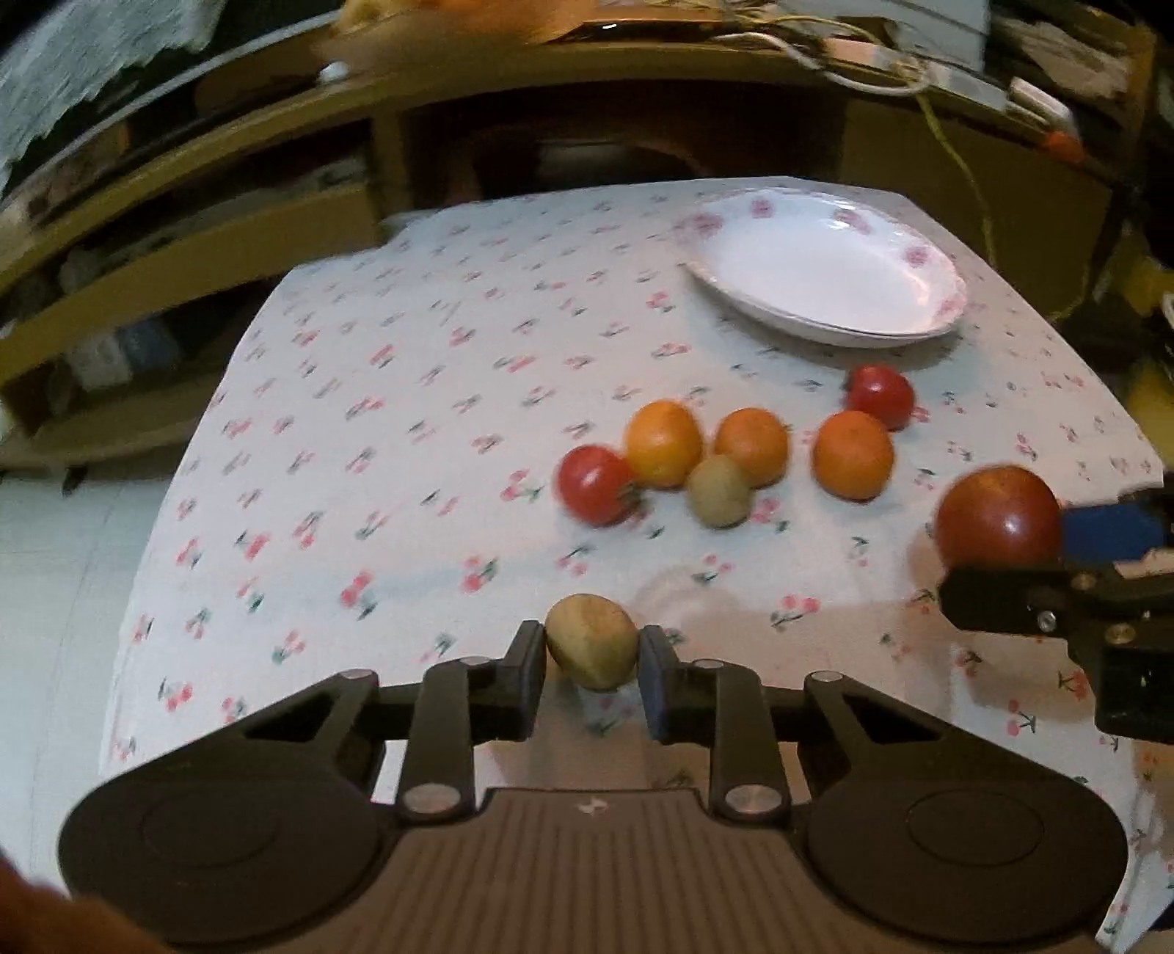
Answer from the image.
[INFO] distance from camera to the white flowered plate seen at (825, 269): 30 centimetres
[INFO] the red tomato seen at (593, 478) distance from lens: 19 centimetres
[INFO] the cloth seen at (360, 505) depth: 21 centimetres
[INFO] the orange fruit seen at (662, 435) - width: 3 centimetres
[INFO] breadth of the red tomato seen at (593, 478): 3 centimetres
